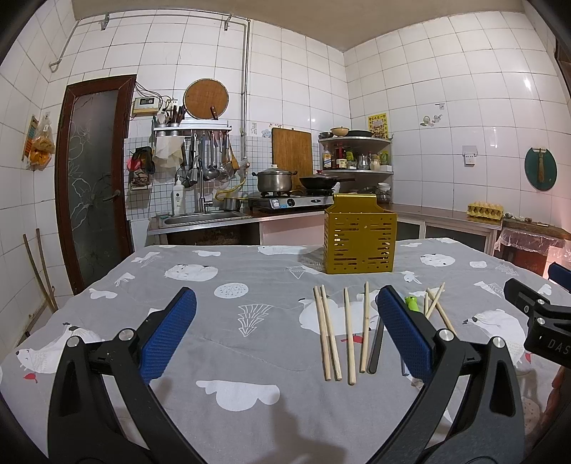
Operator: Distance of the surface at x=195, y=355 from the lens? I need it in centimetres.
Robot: 20.6 centimetres
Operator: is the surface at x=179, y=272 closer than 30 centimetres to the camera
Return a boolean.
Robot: False
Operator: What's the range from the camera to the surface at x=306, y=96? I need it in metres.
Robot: 1.961 metres
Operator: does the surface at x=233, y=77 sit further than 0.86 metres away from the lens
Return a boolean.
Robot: True
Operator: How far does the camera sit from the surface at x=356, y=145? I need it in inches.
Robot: 80.9 inches
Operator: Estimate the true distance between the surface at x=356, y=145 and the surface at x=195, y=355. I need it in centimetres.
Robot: 225.0 centimetres
